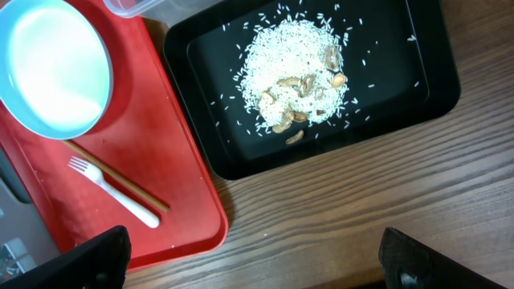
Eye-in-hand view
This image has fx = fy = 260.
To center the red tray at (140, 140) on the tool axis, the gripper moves 16.1 centimetres to the left and 7.5 centimetres down.
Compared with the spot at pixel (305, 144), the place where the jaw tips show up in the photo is lower.
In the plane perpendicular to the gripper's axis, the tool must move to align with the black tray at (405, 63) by 16.4 centimetres to the right and 3.4 centimetres up.
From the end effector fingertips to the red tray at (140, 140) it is 31.3 centimetres.
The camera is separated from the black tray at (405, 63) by 28.2 centimetres.
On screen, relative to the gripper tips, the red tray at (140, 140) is higher.
